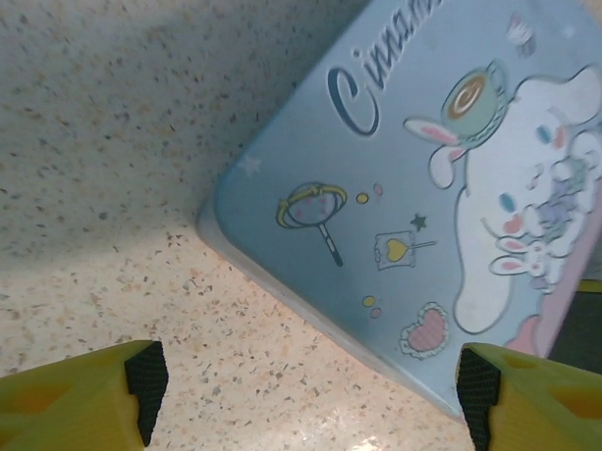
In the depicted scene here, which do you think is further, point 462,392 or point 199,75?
point 199,75

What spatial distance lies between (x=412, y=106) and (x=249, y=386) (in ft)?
0.449

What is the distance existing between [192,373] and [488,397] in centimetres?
12.6

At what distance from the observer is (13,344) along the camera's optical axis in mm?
145

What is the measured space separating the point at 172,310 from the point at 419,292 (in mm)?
105

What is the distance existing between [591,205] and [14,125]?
0.766ft

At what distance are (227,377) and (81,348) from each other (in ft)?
0.200

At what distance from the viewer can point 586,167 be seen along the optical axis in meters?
0.153

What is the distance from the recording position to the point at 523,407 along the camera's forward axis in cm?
6.6

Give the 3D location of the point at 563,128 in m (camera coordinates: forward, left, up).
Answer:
(0.150, -0.105, 0.039)

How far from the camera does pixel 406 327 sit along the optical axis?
4.60 inches

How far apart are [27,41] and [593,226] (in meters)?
0.242

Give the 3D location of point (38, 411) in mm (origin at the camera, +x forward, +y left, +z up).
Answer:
(72, 49, -35)

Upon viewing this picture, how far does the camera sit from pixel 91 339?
0.154m

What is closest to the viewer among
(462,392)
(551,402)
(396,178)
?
(551,402)

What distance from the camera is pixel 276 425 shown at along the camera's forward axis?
0.177m

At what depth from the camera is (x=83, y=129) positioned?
159 millimetres

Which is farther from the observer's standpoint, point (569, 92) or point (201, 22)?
point (201, 22)

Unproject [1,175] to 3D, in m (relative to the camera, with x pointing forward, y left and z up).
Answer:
(0.148, 0.117, 0.019)

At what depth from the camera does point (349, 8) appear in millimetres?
208

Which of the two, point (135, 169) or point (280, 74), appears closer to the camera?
point (135, 169)

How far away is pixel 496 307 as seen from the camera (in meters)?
0.130

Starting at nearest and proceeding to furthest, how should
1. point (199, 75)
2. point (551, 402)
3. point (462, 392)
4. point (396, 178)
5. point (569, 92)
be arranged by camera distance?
point (551, 402)
point (462, 392)
point (396, 178)
point (569, 92)
point (199, 75)
